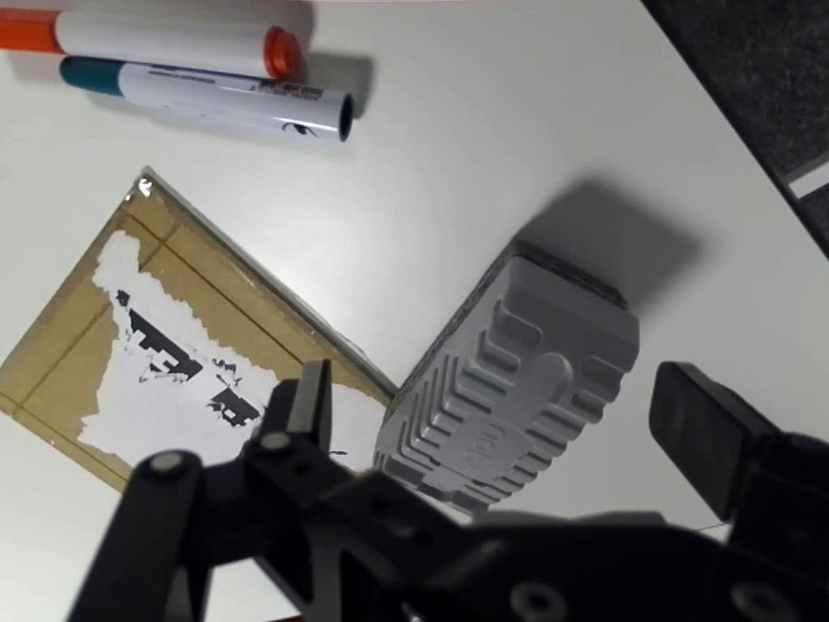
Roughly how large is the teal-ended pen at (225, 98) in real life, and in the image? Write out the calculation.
True size ~ 12.1 cm
Edges: (60, 72), (352, 118)
Size in pixels = sqrt((352 - 60)**2 + (118 - 72)**2) = 296 px
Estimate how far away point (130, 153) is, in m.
0.270
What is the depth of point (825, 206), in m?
0.916
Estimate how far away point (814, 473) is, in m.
0.111
